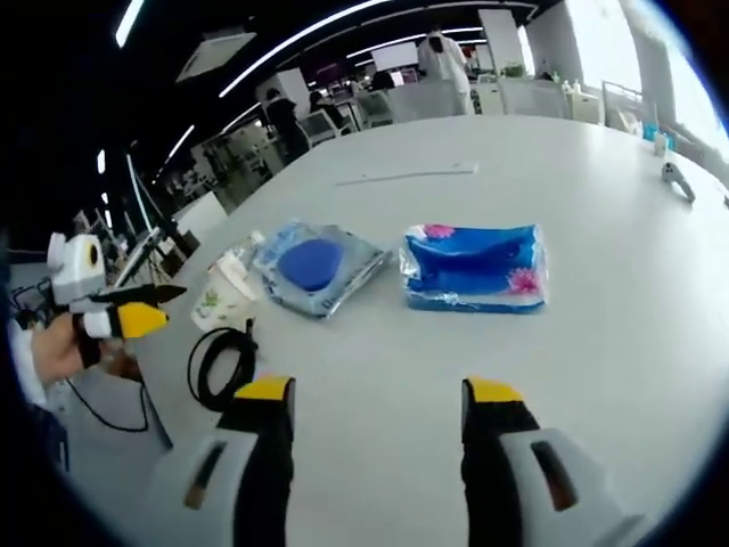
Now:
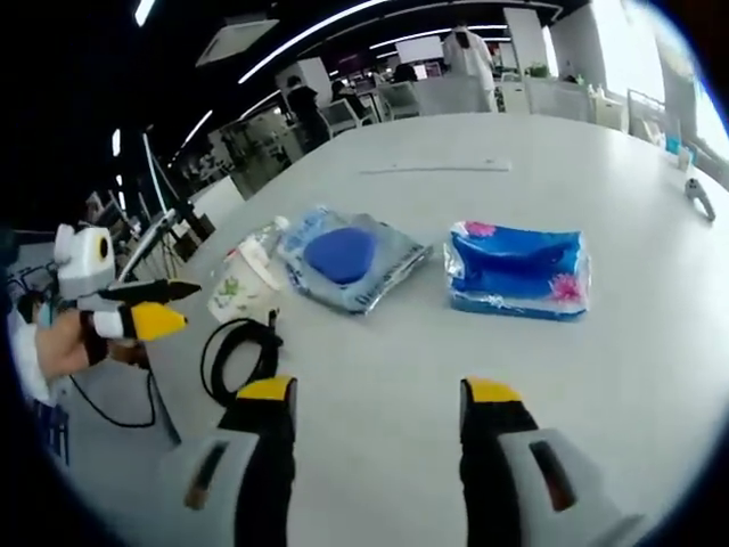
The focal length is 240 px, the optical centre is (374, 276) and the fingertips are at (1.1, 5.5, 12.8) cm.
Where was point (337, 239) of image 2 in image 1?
[307, 250]
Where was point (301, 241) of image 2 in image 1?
[275, 253]
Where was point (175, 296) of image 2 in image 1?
[163, 300]
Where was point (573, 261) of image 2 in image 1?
[530, 255]
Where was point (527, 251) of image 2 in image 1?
[480, 248]
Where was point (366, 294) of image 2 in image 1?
[330, 299]
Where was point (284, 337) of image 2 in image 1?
[259, 343]
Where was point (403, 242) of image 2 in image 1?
[366, 249]
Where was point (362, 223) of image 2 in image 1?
[330, 234]
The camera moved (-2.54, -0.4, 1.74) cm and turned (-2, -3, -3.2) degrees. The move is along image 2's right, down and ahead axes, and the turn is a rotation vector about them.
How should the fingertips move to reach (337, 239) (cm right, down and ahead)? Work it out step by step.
Same point in image 1: (307, 250)
Lens distortion: too large to triangulate
Estimated depth ≈ 30.6 cm
Right of the camera = (x − centre x) × depth / focal length = (337 − 374) × 30.6 / 240 = -4.7 cm
Down from the camera = (y − centre y) × depth / focal length = (239 − 276) × 30.6 / 240 = -4.7 cm
Offset = (right, down, depth) − fingertips = (-4.7, -4.7, 30.6) − (1.1, 5.5, 12.8) = (-5.8, -10.2, 17.8) cm
Between the fingers? no
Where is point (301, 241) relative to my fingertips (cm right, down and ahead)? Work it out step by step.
Same point in image 1: (275, 253)
Lens distortion: too large to triangulate
Estimated depth ≈ 34.1 cm
Right of the camera ≈ -10.9 cm
Down from the camera ≈ -5.3 cm
Offset = (right, down, depth) − fingertips = (-10.9, -5.3, 34.1) − (1.1, 5.5, 12.8) = (-12.0, -10.8, 21.3) cm
Between the fingers? no
